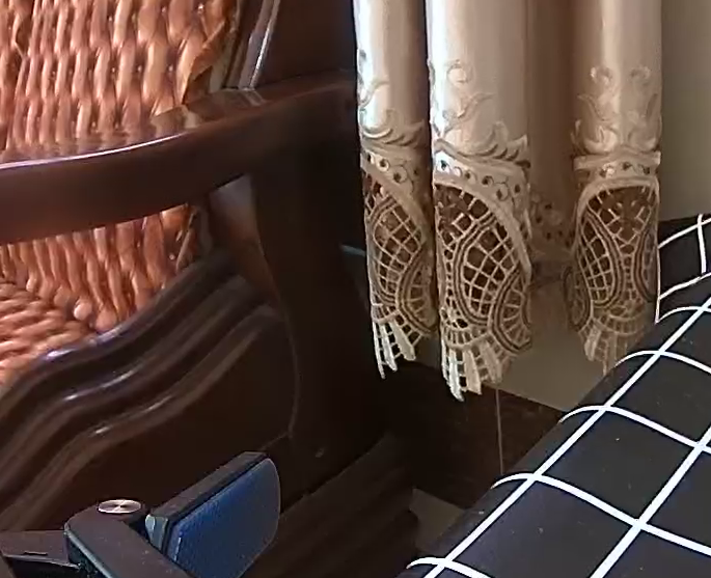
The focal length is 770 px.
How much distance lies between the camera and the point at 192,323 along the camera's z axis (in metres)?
0.610

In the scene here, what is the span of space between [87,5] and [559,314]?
1.889ft

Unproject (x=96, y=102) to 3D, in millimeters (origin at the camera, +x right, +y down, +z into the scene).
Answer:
(-264, -179, 727)

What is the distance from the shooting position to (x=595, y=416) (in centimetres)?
26.6

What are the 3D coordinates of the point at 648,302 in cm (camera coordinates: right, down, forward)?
(20.6, 1.0, 52.3)

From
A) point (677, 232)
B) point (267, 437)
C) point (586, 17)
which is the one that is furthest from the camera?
point (267, 437)

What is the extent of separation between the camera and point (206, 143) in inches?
19.67

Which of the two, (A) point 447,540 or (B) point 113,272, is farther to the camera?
(B) point 113,272

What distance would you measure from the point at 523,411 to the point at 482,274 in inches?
6.11

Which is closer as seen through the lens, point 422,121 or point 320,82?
point 422,121

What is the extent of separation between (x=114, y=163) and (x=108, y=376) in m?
0.181

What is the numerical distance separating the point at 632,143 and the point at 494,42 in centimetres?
12.1

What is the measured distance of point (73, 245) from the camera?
2.600ft

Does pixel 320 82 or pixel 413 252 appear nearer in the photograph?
pixel 413 252

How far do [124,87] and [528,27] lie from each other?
15.47 inches

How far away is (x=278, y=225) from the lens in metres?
0.597

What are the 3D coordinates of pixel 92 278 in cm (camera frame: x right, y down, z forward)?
(-27.2, -1.0, 76.7)

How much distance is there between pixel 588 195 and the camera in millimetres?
517

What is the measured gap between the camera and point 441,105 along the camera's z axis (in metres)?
0.472

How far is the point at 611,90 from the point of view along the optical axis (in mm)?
481

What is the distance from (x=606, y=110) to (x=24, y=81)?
2.395ft

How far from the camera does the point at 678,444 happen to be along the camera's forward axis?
0.246 meters

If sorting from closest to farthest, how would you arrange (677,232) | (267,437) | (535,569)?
(535,569) → (677,232) → (267,437)
